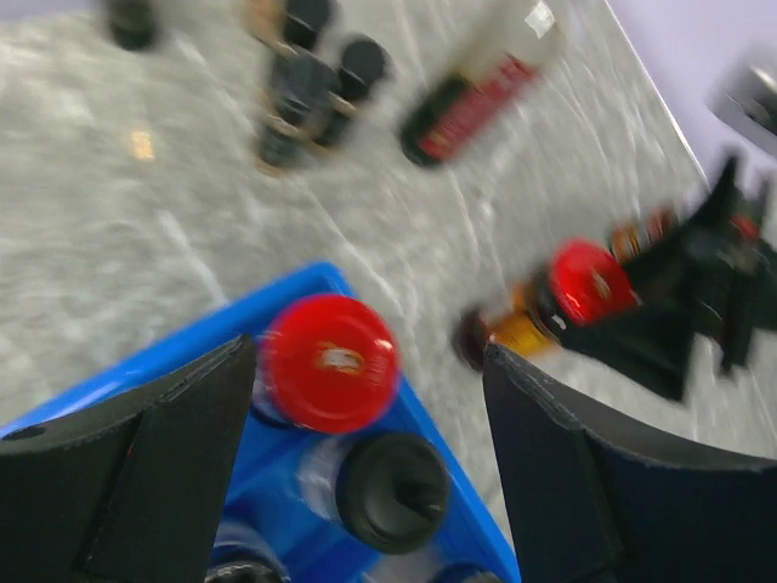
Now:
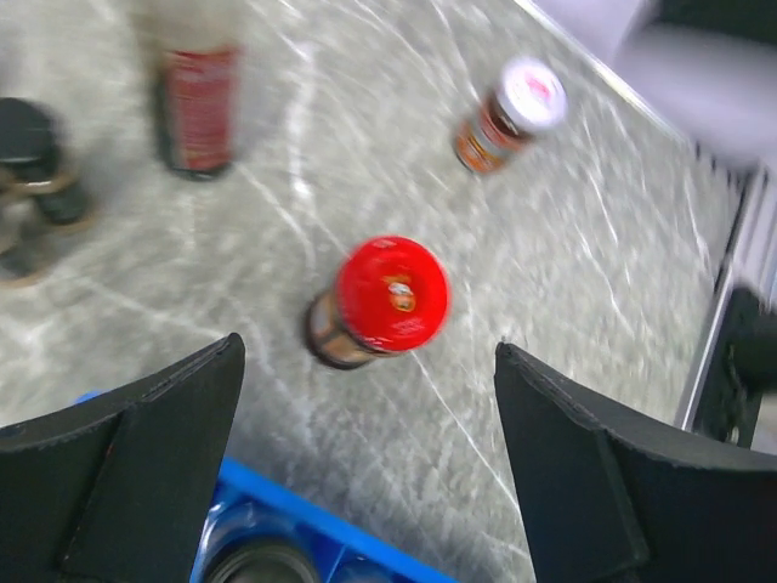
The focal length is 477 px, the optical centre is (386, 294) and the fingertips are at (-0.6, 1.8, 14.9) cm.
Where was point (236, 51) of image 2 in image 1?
[536, 77]
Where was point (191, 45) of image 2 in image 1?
[523, 55]
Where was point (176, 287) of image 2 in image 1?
[370, 233]
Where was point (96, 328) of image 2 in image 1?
[302, 232]
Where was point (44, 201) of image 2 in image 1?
[333, 118]
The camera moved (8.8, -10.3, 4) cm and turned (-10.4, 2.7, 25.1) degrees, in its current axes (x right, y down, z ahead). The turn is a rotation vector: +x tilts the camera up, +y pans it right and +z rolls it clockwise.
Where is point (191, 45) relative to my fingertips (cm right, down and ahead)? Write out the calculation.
Same point in image 1: (523, 55)
Lens distortion: small
With the camera's turn undone = (523, 55) rotated by (10.4, -2.7, -25.1) degrees = (368, -98)
Disparity in x = 368 − 191 = 177 px
Pixels from centre = 368 − 386 = -18 px
Depth = (focal length × move right − pixels from centre × move ahead) / disparity = (477 × 8.8 − (-18) × 4) / 177 = (4197.6 − (-72)) / 177 = 4269.6 / 177 = 24.1 cm
Right of the camera ≈ -10.0 cm
Down from the camera ≈ -12.7 cm
Offset = (right, down, depth) − fingertips = (-10.0, -12.7, 24.1) − (-0.6, 1.8, 14.9) = (-9.4, -14.5, 9.2) cm
If I closed now, would that point be between the fingertips? no
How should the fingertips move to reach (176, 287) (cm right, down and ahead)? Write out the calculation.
Same point in image 1: (370, 233)
Lens distortion: small
With the camera's turn undone = (370, 233) rotated by (10.4, -2.7, -25.1) degrees = (302, 163)
Disparity in x = 302 − 176 = 126 px
Pixels from centre = 302 − 386 = -84 px
Depth = (focal length × move right − pixels from centre × move ahead) / disparity = (477 × 8.8 − (-84) × 4) / 126 = (4197.6 − (-336)) / 126 = 4533.6 / 126 = 36.0 cm
Right of the camera ≈ -16.0 cm
Down from the camera ≈ -0.6 cm
Offset = (right, down, depth) − fingertips = (-16.0, -0.6, 36.0) − (-0.6, 1.8, 14.9) = (-15.4, -2.4, 21.1) cm
If I closed now, would that point be between the fingertips? no
